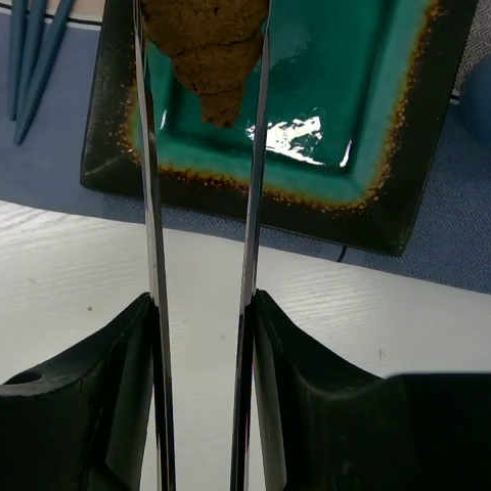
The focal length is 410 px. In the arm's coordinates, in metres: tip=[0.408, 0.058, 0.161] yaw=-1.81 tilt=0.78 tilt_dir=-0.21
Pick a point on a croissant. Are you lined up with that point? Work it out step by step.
Croissant: pixel (212, 40)
Spot straight below the gripper: (218, 259)
Offset right in the picture ≈ 0.002 m
Offset up in the picture ≈ 0.112 m
Picture right, in the arm's axes = (cos(yaw), sin(yaw)) = (cos(-1.81), sin(-1.81)) = (-0.237, -0.972)
Picture up, in the arm's axes = (-sin(yaw), cos(yaw)) = (0.972, -0.237)
Move = offset right · picture right + offset up · picture up = 0.002 · (-0.237, -0.972) + 0.112 · (0.972, -0.237) = (0.108, -0.028) m
Target = tip + move = (0.408, 0.058) + (0.108, -0.028) = (0.516, 0.030) m
Distance to move = √(0.108² + (-0.028)²) = 0.112 m
Lined up (within 0.02 m)? 0.112 ≥ 0.02, so no
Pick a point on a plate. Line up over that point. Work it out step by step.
Plate: pixel (364, 69)
Spot straight below the gripper: (218, 259)
Offset right in the picture ≈ 0.090 m
Offset up in the picture ≈ 0.118 m
Picture right, in the arm's axes = (cos(yaw), sin(yaw)) = (cos(-1.81), sin(-1.81)) = (-0.237, -0.972)
Picture up, in the arm's axes = (-sin(yaw), cos(yaw)) = (0.972, -0.237)
Move = offset right · picture right + offset up · picture up = 0.090 · (-0.237, -0.972) + 0.118 · (0.972, -0.237) = (0.093, -0.115) m
Target = tip + move = (0.408, 0.058) + (0.093, -0.115) = (0.501, -0.057) m
Distance to move = √(0.093² + (-0.115)²) = 0.148 m
Lined up before the move (within 0.02 m)? 0.148 ≥ 0.02, so no
